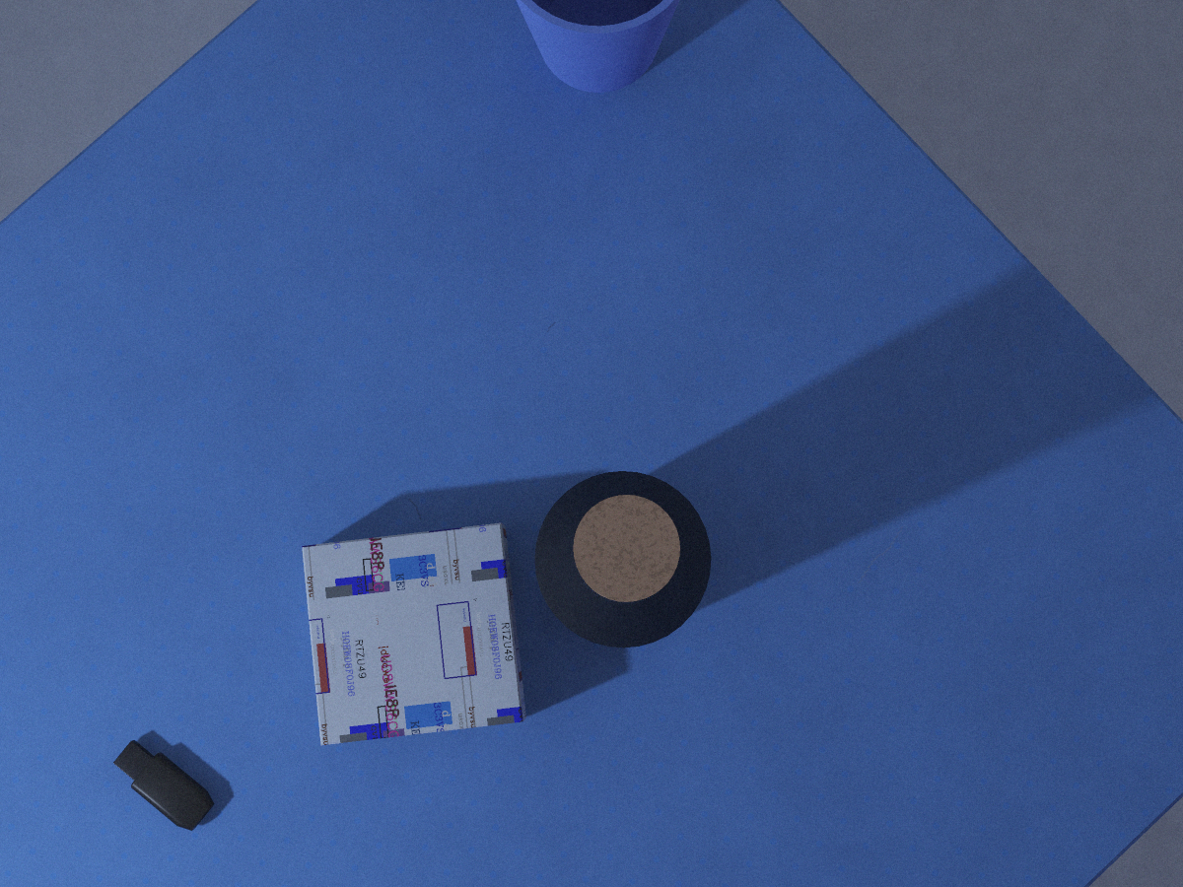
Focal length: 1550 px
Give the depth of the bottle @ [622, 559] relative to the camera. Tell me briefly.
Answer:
Roughly 43.5 cm from the viewpoint.
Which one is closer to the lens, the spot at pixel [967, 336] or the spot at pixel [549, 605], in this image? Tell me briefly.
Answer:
That's the spot at pixel [549, 605].
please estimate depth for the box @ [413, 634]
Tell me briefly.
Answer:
Roughly 63.6 cm from the viewpoint.
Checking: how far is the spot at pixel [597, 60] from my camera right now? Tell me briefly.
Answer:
62.9 cm, roughly.
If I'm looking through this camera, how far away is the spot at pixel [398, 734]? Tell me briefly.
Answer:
The depth is 63.2 cm.
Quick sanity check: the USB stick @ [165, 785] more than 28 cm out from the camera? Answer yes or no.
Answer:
yes
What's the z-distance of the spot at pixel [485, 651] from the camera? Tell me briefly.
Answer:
That's 63.5 cm.
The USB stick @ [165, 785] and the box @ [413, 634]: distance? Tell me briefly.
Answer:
Straight line: 12.5 cm.
